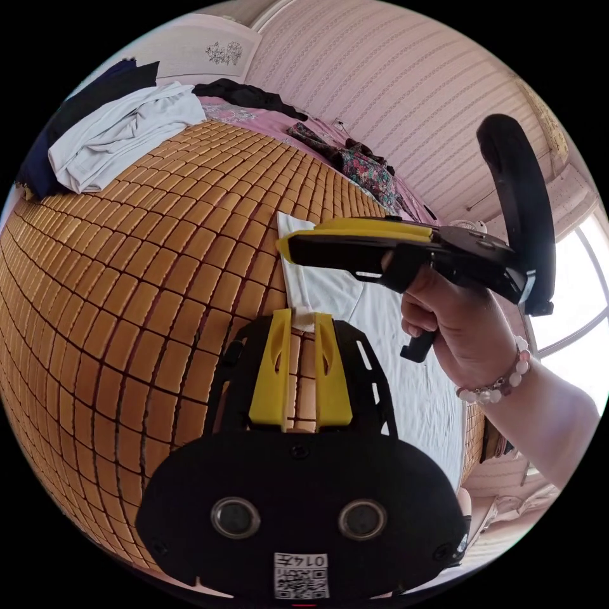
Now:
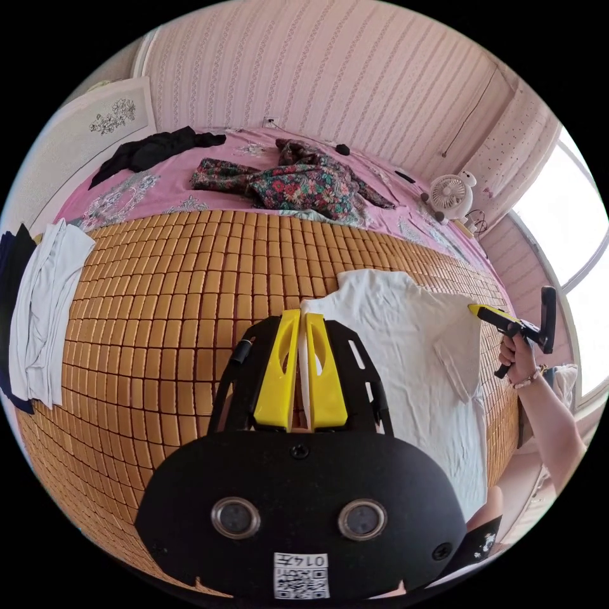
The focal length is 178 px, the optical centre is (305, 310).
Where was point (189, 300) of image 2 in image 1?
[292, 182]
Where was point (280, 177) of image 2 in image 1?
[358, 158]
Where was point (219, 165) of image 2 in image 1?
[309, 132]
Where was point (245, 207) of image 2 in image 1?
[328, 164]
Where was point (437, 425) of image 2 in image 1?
[434, 363]
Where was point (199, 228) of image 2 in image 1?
[298, 157]
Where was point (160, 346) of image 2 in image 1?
[265, 190]
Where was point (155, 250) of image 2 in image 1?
[263, 149]
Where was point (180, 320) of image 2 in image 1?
[284, 187]
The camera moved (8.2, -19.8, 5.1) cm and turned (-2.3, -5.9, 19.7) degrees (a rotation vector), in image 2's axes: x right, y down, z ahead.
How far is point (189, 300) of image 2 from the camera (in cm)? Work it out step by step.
Match in image 1: (292, 182)
Lens distortion: too large to triangulate
Depth by eye ≈ 20.4 cm
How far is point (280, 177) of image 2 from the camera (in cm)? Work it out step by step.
Match in image 1: (358, 158)
Lens distortion: too large to triangulate
Depth by eye ≈ 29.8 cm
